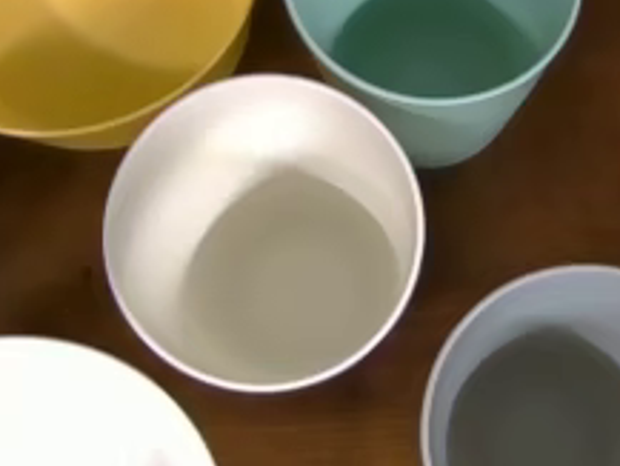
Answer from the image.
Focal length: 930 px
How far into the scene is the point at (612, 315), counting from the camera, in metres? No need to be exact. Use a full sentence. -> The point at (612, 315) appears at a camera distance of 0.24 metres.
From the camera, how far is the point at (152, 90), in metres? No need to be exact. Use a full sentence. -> The distance from the camera to the point at (152, 90) is 0.33 metres.
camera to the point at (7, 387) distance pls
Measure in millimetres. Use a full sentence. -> The camera is separated from the point at (7, 387) by 278 millimetres.
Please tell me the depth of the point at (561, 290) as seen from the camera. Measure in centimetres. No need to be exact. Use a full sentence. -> The point at (561, 290) is at a depth of 23 centimetres.
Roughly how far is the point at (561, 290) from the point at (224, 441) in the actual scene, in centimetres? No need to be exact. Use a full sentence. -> The point at (224, 441) lies at a distance from the point at (561, 290) of about 12 centimetres.
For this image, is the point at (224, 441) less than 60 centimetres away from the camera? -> Yep.
